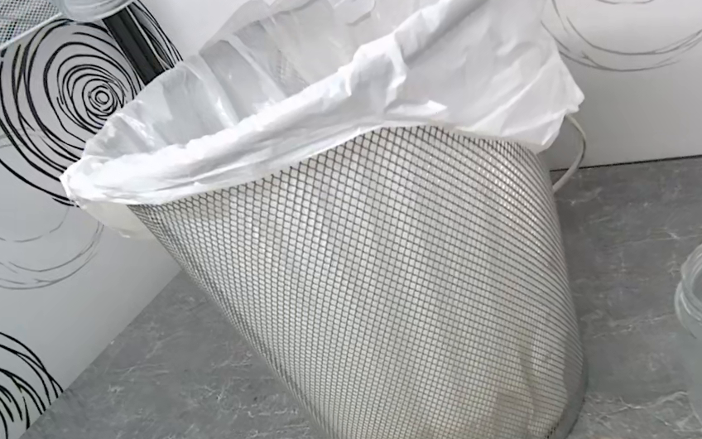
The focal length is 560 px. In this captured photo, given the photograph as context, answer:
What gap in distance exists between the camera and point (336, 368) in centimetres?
30.1

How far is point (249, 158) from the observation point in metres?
0.22

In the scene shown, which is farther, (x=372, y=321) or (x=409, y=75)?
(x=372, y=321)

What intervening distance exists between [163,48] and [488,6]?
80.5cm

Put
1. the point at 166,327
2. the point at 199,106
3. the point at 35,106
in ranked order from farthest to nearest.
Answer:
the point at 35,106, the point at 166,327, the point at 199,106

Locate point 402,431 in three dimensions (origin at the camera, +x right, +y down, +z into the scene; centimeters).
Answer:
(3.2, 12.1, 32.7)

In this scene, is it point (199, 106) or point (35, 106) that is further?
point (35, 106)

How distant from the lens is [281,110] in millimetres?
214

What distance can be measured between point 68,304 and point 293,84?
23.04 inches

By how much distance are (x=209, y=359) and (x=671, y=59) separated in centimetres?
58.2

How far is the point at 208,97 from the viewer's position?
41.9cm

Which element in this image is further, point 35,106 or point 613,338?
point 35,106

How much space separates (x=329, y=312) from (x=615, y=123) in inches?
18.41

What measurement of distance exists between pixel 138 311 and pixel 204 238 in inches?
28.33

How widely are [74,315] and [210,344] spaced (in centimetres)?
28.6

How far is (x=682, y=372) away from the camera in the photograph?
0.36 m

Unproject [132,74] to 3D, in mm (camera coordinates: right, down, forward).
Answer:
(-343, -209, 942)

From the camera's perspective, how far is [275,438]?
503 millimetres

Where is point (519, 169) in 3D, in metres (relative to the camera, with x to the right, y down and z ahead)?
(0.086, -0.023, 0.280)

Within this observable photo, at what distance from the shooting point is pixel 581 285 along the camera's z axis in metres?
0.47

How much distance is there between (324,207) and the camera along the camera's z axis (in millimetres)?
242

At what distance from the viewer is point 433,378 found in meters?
0.30

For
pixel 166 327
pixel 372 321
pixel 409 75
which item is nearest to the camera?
pixel 409 75
